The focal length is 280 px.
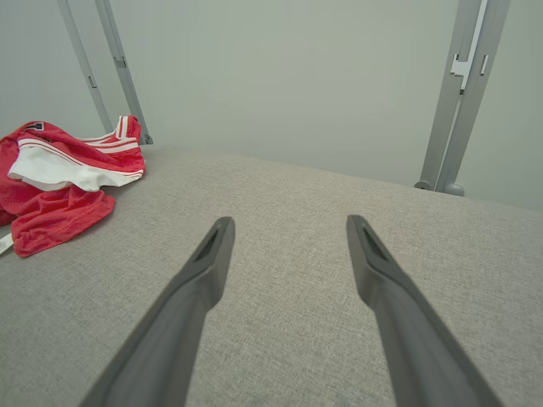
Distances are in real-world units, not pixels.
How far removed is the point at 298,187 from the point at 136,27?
2.730ft

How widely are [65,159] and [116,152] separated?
0.255 ft

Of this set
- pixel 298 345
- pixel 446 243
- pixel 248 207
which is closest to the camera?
pixel 298 345

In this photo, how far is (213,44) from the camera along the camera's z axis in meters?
0.742

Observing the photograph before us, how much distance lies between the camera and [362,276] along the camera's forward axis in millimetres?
85

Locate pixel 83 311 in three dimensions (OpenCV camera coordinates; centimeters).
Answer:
(-15.8, 9.1, 23.5)

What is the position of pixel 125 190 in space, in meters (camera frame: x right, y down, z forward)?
(-0.209, -0.018, 0.403)

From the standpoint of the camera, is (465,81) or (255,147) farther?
(255,147)

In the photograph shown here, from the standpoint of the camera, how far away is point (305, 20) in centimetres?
59.5

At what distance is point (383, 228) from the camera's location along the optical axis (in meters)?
0.288

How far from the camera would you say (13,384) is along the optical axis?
19.4cm

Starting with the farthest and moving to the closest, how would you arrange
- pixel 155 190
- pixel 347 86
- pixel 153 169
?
pixel 347 86, pixel 153 169, pixel 155 190

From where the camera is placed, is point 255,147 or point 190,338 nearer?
point 190,338

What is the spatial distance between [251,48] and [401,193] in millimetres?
545

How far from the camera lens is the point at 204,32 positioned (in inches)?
29.01

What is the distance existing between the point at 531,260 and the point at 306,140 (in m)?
0.566

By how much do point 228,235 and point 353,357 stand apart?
14.0 centimetres

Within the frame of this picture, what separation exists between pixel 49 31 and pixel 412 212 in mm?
1041

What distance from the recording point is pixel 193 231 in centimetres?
30.7

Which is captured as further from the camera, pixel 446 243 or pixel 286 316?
pixel 446 243

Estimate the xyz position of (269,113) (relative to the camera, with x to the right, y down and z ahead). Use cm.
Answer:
(-0.5, -24.4, 75.8)

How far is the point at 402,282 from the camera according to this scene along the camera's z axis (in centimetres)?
7.4

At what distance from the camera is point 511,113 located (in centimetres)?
49.3
